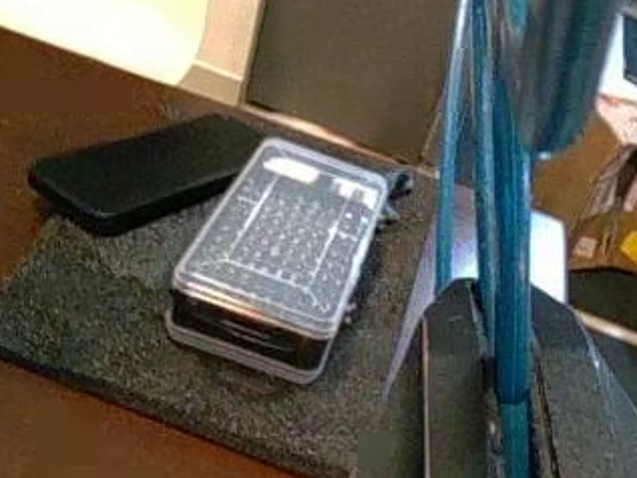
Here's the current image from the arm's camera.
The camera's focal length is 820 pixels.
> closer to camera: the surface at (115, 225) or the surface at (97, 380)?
The surface at (97, 380) is closest.
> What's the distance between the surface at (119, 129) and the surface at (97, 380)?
Roughly 24 cm in a straight line.
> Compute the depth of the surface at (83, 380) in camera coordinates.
The camera is 42 cm from the surface at (83, 380).
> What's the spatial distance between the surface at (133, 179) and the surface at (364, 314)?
~17 cm
